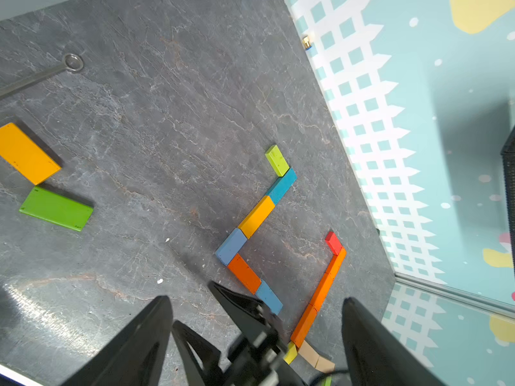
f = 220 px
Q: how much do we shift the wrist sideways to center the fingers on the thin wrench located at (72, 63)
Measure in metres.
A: Left by 0.228 metres
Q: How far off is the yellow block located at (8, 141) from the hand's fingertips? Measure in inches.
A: 12.2 inches
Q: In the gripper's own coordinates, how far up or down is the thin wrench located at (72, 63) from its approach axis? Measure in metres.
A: Up by 0.096 metres
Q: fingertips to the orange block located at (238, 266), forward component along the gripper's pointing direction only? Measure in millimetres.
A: 237 millimetres
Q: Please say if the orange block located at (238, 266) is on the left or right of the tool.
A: Left
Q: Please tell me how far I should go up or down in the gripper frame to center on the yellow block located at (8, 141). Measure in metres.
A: Up by 0.025 metres
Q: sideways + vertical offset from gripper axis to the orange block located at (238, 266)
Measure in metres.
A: Left by 0.031 metres, down by 0.219 metres
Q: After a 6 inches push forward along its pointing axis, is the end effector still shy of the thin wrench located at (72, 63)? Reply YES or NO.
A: YES
